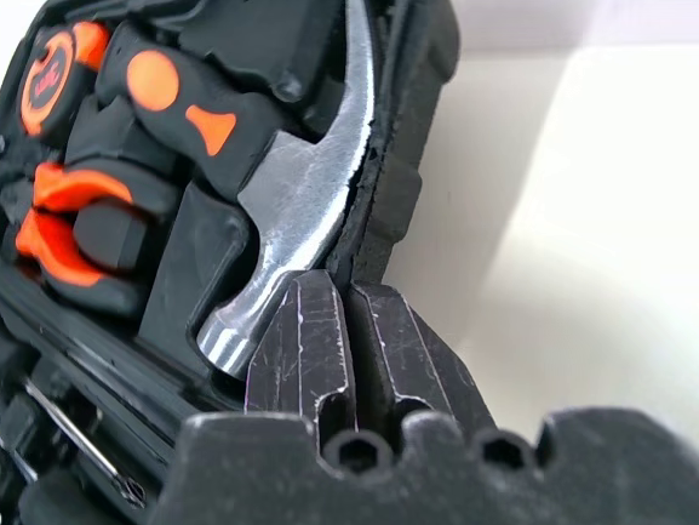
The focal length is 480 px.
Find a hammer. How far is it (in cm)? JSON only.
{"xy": [287, 218], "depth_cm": 11.1}
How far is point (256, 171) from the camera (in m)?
0.13
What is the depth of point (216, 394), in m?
0.12
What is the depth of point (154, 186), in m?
0.17
